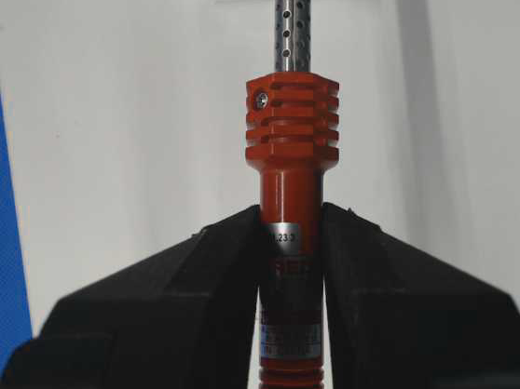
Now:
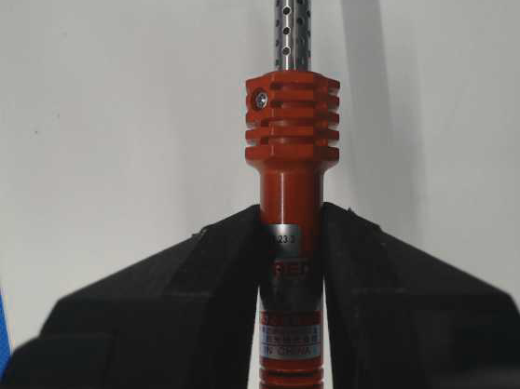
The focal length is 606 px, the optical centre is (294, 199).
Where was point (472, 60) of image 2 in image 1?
[432, 81]
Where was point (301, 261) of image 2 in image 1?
moved
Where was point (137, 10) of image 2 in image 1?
[152, 43]
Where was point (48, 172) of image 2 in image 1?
[75, 179]
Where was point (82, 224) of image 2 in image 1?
[103, 223]
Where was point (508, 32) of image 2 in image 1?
[462, 57]
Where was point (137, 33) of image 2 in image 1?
[152, 61]
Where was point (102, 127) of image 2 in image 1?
[122, 140]
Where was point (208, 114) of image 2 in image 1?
[211, 128]
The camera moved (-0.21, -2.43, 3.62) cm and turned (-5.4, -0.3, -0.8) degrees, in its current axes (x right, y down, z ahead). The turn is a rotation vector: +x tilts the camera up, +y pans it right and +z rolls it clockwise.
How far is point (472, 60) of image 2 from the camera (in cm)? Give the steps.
Match in image 1: (432, 81)
Lens distortion: small
Without the rotation = (432, 81) rotated by (5.4, 0.3, 0.8) degrees = (441, 22)
Disparity in y = 22 - 60 = -38 px
Pixels from centre = 22 - 199 = -177 px
Depth = (focal length * move down - pixels from centre * move ahead) / disparity = (606 * (-2.43) - (-177) * 3.62) / (-38) = (-1472.58 - (-640.74)) / (-38) = -831.84 / (-38) = 21.9 cm
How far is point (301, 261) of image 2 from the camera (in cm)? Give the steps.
Match in image 1: it moved, so can't triangulate
Depth: about 14.8 cm
